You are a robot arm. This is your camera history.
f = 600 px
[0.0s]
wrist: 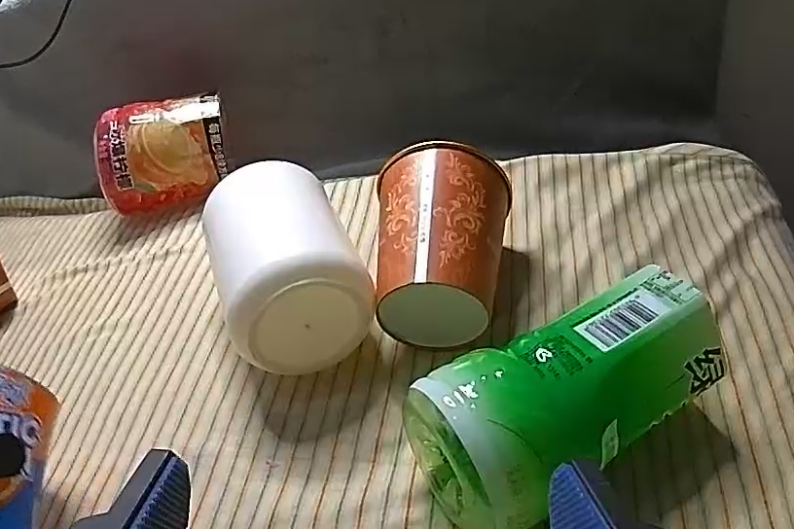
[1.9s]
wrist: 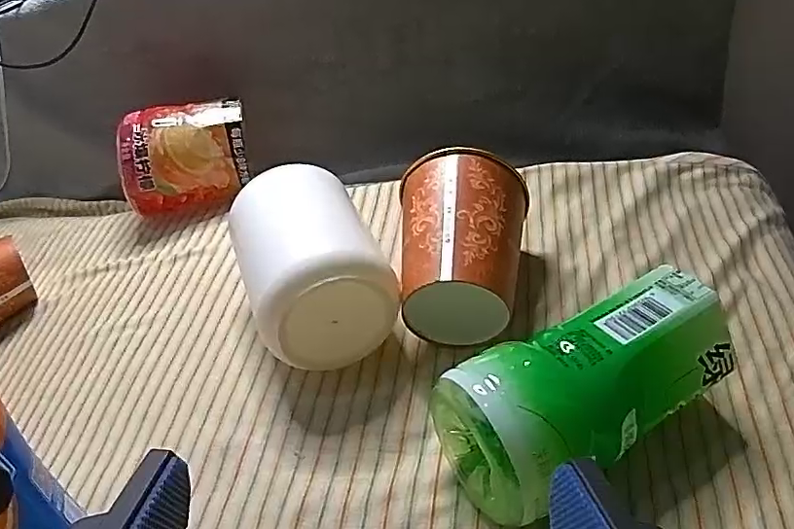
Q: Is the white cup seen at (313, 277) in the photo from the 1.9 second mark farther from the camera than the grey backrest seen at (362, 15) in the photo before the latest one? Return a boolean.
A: false
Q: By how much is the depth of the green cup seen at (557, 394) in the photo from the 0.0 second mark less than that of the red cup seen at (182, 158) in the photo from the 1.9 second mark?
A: 22.3 centimeters
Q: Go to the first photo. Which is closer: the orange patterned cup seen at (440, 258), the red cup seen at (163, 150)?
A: the orange patterned cup
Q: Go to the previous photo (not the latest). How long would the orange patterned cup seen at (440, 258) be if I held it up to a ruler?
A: 10.3 centimeters
